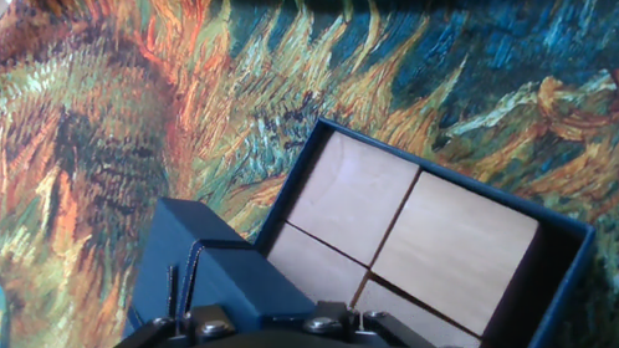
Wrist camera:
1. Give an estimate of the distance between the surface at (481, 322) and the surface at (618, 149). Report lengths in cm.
About 13.1 centimeters
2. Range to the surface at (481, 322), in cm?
About 26.4 centimeters
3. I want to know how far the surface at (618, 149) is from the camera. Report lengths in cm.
About 31.6 centimeters
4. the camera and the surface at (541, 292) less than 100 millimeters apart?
No
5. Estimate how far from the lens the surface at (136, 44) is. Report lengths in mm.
About 494 millimeters
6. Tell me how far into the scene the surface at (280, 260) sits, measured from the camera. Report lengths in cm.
About 31.0 centimeters
